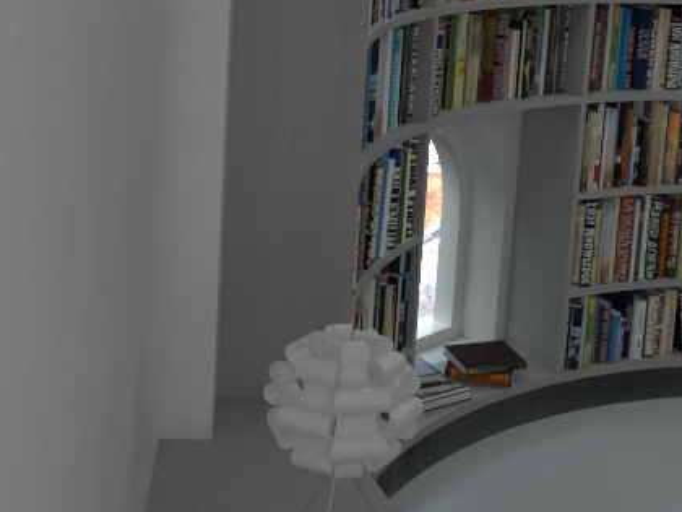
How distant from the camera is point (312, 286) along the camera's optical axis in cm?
390

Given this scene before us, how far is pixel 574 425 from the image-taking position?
562cm

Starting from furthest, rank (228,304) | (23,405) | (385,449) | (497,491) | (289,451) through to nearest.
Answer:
(497,491)
(228,304)
(289,451)
(385,449)
(23,405)

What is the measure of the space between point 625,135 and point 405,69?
128 centimetres

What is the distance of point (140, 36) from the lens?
8.53 ft

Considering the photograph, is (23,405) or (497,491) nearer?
(23,405)

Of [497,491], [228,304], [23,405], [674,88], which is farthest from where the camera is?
[674,88]

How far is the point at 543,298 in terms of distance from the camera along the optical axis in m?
5.66

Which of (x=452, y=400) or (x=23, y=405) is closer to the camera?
(x=23, y=405)

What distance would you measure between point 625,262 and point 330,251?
2.15 meters

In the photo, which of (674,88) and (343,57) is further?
(674,88)

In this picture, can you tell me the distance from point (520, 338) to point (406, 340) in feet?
3.37

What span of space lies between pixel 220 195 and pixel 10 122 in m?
2.17

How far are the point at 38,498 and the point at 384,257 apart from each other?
9.52 ft

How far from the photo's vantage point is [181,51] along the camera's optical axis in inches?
135

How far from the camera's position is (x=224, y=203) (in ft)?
12.5

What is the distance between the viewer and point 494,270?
5.82m

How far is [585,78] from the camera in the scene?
17.4 ft

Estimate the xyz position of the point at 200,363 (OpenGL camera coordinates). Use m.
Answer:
(-0.34, -0.26, -3.67)

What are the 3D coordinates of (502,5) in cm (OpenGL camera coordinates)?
(56, 87, -492)

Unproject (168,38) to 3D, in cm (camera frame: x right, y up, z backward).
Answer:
(-39, 49, -326)

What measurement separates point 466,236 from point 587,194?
24.2 inches

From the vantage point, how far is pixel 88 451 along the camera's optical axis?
2170 millimetres
